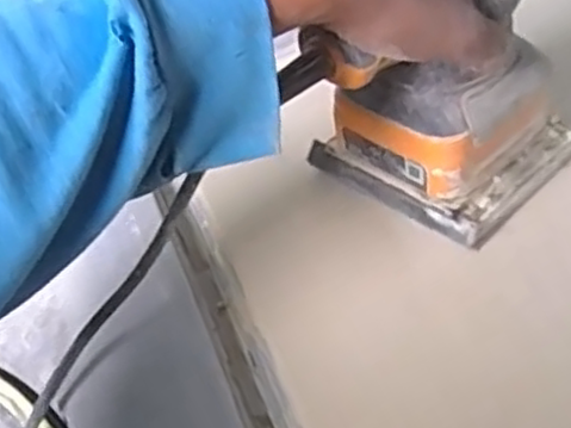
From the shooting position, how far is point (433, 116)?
0.382 metres

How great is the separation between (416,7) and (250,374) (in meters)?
0.192

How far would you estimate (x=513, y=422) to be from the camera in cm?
33.6

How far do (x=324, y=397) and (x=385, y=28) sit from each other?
16.3cm

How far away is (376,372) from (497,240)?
0.094m

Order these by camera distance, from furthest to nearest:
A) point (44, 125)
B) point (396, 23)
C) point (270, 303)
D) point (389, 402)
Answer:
point (270, 303)
point (389, 402)
point (396, 23)
point (44, 125)

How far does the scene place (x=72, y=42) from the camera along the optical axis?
27.2 cm

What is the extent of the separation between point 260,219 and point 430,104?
0.121 m

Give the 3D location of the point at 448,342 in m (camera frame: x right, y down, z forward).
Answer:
(0.073, 0.058, 0.364)

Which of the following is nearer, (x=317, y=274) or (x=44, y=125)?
(x=44, y=125)

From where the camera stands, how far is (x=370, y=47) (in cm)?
32.7

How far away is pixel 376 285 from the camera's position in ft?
1.286

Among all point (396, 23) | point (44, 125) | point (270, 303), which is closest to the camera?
point (44, 125)

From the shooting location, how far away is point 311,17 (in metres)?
0.296

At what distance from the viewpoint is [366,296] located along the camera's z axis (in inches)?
15.35

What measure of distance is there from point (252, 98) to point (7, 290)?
4.44 inches

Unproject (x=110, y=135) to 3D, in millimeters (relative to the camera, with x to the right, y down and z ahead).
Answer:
(-60, -27, 285)

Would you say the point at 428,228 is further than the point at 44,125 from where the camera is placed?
Yes

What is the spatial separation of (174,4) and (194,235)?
0.668 ft

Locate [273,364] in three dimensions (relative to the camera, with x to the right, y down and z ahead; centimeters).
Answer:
(-0.5, 7.0, 38.5)

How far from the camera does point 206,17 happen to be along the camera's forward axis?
281 millimetres

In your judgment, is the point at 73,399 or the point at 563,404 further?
the point at 73,399

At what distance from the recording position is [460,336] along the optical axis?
0.365 m
